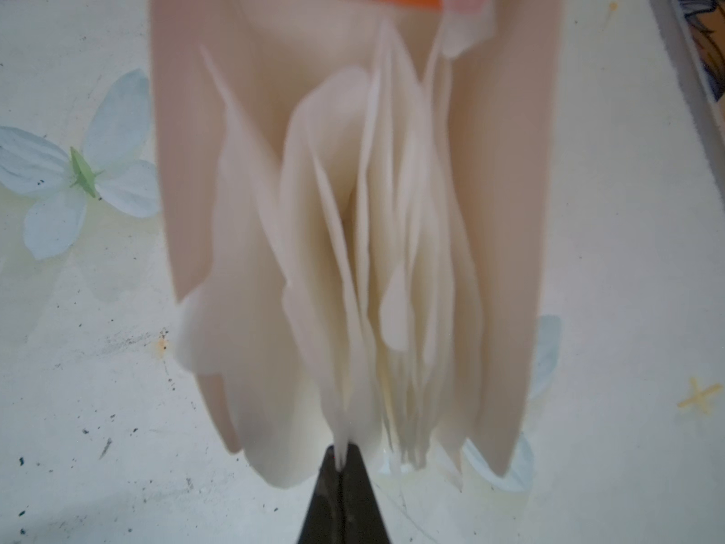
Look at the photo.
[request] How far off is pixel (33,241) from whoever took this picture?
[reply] roughly 162 mm
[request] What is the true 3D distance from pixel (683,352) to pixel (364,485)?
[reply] roughly 192 mm
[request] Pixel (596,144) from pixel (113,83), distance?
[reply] roughly 277 mm
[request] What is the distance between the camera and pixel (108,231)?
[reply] roughly 164 mm
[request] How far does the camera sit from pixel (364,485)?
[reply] roughly 73 mm
